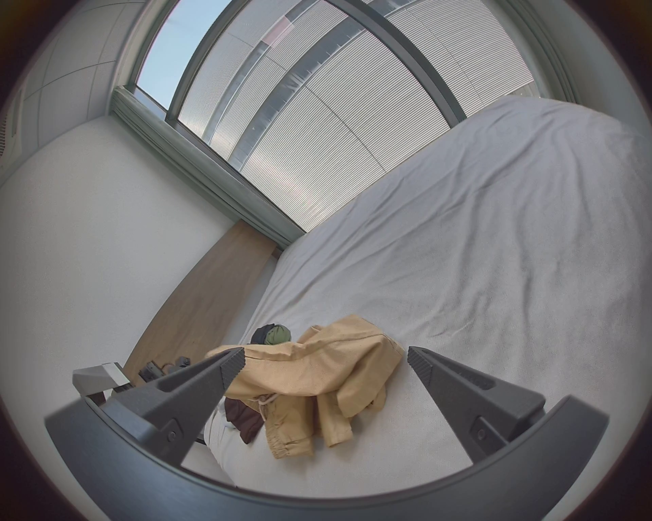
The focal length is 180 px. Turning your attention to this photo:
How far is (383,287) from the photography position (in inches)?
16.53

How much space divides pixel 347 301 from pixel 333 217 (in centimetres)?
75.1

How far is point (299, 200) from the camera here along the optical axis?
1332 millimetres

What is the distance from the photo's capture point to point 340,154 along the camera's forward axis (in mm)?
1068

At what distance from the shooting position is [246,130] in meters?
1.039

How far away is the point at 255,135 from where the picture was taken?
3.473 feet

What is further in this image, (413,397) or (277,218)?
(277,218)

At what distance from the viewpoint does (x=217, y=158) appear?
45.97 inches

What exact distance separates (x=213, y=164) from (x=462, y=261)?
5.091ft

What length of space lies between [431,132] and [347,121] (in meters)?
0.549

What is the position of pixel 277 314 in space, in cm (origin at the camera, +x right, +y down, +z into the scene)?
(-21.5, 24.2, 77.1)

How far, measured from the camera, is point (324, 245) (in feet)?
2.980

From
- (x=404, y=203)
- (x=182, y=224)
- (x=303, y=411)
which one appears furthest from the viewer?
(x=182, y=224)

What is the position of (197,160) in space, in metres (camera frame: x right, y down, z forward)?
(-0.971, -0.764, 1.038)

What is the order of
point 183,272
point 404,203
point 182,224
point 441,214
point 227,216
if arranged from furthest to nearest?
1. point 227,216
2. point 182,224
3. point 183,272
4. point 404,203
5. point 441,214

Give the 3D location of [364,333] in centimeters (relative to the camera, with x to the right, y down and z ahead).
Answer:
(6.2, 11.3, 26.2)

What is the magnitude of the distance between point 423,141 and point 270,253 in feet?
4.589

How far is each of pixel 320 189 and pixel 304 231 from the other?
1.274 ft

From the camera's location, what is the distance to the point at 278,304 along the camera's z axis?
0.832 meters

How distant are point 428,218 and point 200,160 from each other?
1514 millimetres

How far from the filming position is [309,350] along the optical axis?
263 mm

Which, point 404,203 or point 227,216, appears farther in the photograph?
point 227,216

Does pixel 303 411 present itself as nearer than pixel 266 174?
Yes
